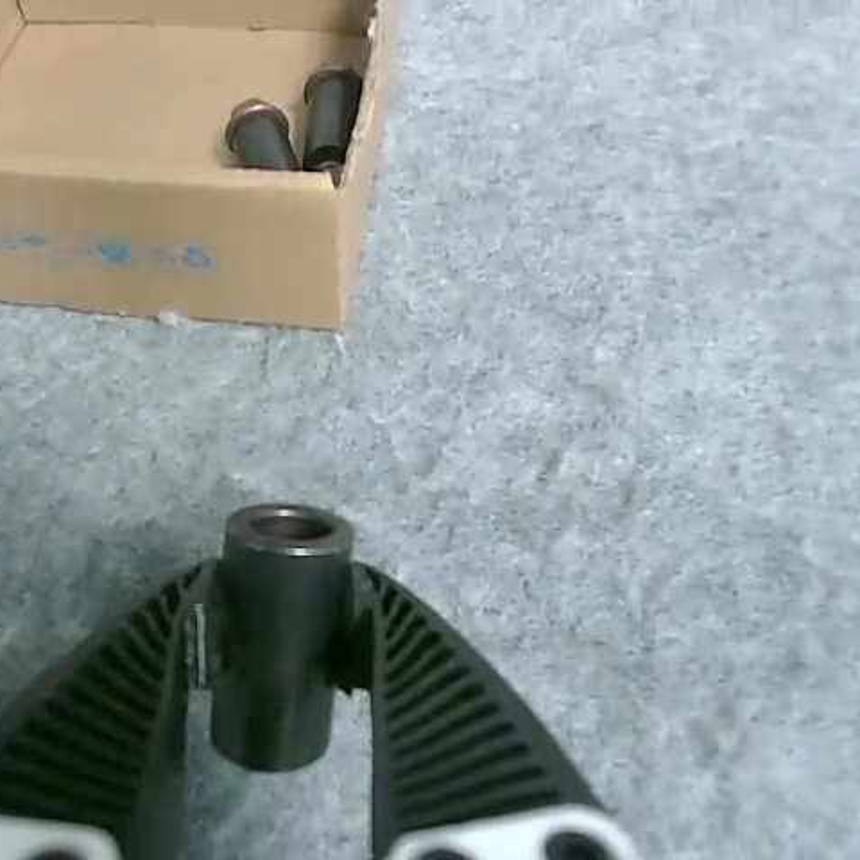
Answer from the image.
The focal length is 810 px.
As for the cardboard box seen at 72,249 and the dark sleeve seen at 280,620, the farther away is the cardboard box.
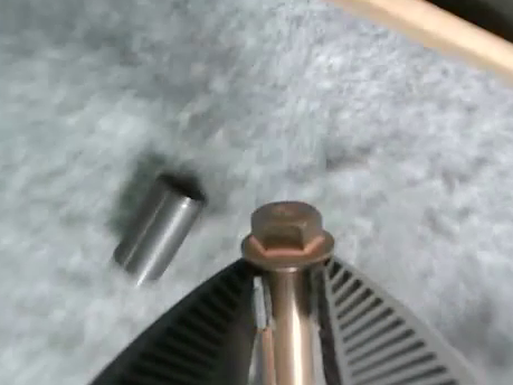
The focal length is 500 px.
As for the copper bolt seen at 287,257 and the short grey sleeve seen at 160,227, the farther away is the short grey sleeve.
